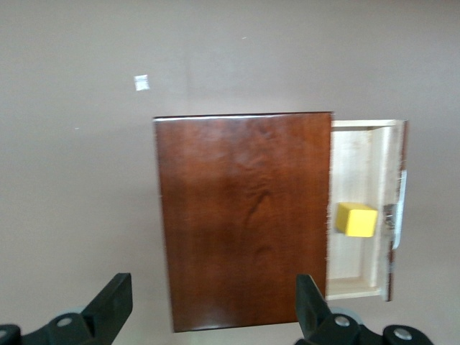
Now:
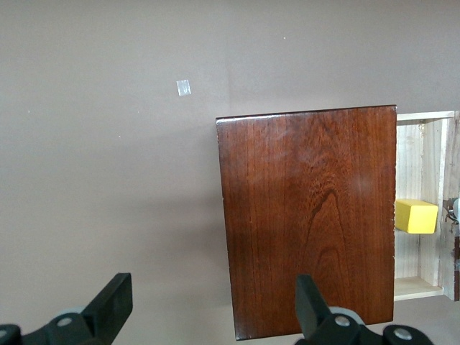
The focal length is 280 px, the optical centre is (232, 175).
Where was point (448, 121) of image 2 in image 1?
[389, 129]
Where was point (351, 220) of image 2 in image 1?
[286, 221]
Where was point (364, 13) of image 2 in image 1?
[324, 17]
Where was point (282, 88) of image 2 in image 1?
[241, 88]
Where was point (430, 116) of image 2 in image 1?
[371, 123]
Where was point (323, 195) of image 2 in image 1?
[259, 196]
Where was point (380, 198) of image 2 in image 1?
[315, 201]
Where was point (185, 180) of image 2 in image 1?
[142, 174]
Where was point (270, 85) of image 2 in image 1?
[229, 84]
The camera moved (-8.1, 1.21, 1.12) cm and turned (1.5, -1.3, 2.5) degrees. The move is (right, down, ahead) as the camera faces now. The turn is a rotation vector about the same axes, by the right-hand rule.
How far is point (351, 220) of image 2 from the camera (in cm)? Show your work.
Same point in image 1: (286, 221)
Lens distortion: small
With the camera's turn undone = (286, 221) rotated by (-1.5, 1.3, -2.5) degrees = (295, 226)
Disparity in x = 295 - 351 = -56 px
Pixels from centre = 295 - 232 = 63 px
Depth = (focal length * move right - pixels from centre * move ahead) / disparity = (280 * (-8.1) - 63 * 1.12) / (-56) = (-2268 - 70.56) / (-56) = -2338.56 / (-56) = 41.8 cm
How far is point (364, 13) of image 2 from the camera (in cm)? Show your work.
Same point in image 1: (324, 17)
Lens distortion: small
With the camera's turn undone = (324, 17) rotated by (-1.5, 1.3, -2.5) degrees = (323, 21)
Disparity in x = 323 - 364 = -41 px
Pixels from centre = 323 - 232 = 91 px
Depth = (focal length * move right - pixels from centre * move ahead) / disparity = (280 * (-8.1) - 91 * 1.12) / (-41) = (-2268 - 101.92) / (-41) = -2369.92 / (-41) = 57.8 cm
